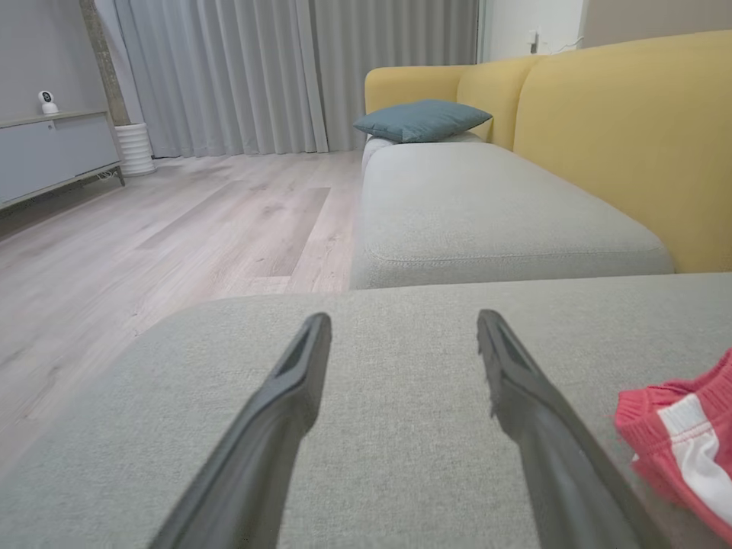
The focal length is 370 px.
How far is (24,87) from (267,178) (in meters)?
1.492

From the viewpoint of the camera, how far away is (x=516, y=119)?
58.44 inches

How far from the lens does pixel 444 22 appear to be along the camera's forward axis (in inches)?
126.29

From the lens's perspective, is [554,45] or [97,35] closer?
[554,45]

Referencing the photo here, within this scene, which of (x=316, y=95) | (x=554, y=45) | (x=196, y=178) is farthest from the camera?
(x=316, y=95)

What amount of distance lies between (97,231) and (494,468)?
218.1 centimetres

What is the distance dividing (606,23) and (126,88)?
11.805ft

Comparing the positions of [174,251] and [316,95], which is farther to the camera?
[316,95]

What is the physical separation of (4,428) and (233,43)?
3.437m

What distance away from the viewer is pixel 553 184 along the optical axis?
871mm

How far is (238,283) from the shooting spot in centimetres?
130.4

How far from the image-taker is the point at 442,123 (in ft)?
5.270

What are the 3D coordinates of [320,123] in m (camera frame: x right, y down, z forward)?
(-0.411, -1.392, 3.553)

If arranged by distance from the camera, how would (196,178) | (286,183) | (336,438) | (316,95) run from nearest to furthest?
(336,438)
(286,183)
(196,178)
(316,95)

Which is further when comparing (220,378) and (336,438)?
(220,378)

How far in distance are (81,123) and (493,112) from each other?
7.883 feet

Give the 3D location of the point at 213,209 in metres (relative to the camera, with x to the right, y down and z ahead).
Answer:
(-0.828, -0.354, 2.128)

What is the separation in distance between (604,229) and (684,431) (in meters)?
0.555

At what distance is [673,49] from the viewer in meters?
0.674

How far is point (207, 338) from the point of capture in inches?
15.32

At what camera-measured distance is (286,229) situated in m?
1.763

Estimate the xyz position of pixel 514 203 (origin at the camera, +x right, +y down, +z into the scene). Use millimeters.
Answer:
(293, -140, 719)

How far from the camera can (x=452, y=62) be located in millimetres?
3319
